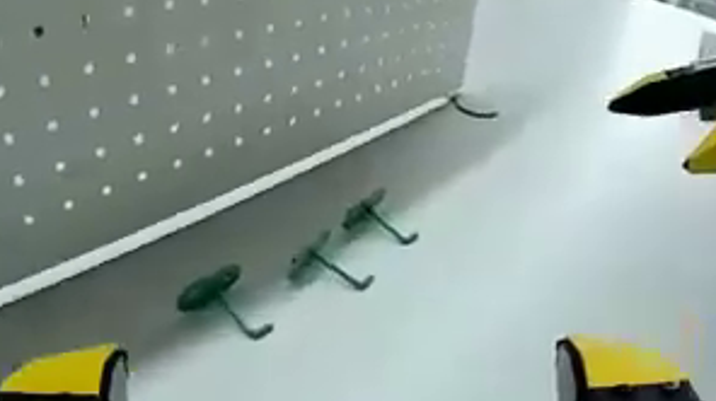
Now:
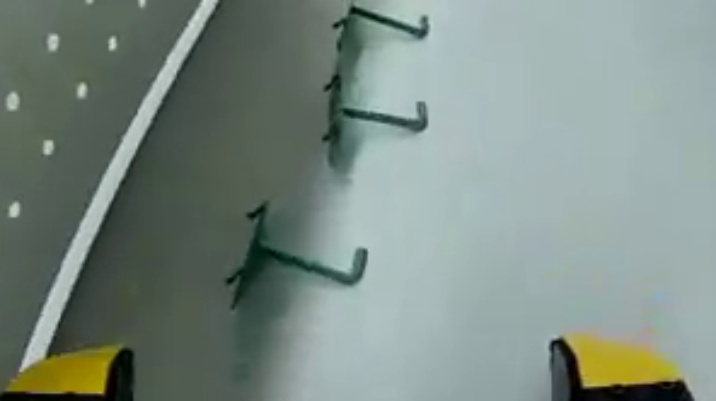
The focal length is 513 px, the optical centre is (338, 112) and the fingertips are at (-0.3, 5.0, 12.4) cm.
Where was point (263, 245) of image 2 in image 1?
[220, 293]
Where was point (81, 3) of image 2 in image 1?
[166, 129]
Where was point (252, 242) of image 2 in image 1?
[212, 288]
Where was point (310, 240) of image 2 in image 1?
[247, 308]
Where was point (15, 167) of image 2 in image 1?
[83, 184]
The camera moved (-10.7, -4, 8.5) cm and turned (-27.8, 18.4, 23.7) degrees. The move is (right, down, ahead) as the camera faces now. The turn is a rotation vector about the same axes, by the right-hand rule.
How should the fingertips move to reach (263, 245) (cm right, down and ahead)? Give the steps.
Match in image 1: (220, 293)
Lens distortion: small
Without the rotation = (220, 293) rotated by (27.8, -18.4, -23.7) degrees = (83, 116)
Parallax in x = 83 - 263 = -180 px
Pixels from centre = 83 - 338 = -255 px
Depth = (focal length * move right - pixels from centre * move ahead) / parallax = (513 * (-10.7) - (-255) * 8.5) / (-180) = (-5489.1 - (-2167.5)) / (-180) = -3321.6 / (-180) = 18.5 cm
Right of the camera: about -2.8 cm
Down from the camera: about 4.9 cm
Offset = (right, down, depth) - fingertips = (-2.8, 4.9, 18.5) - (-0.3, 5.0, 12.4) = (-2.5, -0.1, 6.1) cm
Between the fingers? no
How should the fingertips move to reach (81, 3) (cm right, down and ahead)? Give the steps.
Match in image 1: (166, 129)
Lens distortion: too large to triangulate
Depth: about 16.4 cm
Right of the camera: about -9.2 cm
Down from the camera: about -3.9 cm
Offset = (right, down, depth) - fingertips = (-9.2, -3.9, 16.4) - (-0.3, 5.0, 12.4) = (-8.9, -8.9, 4.0) cm
Between the fingers? no
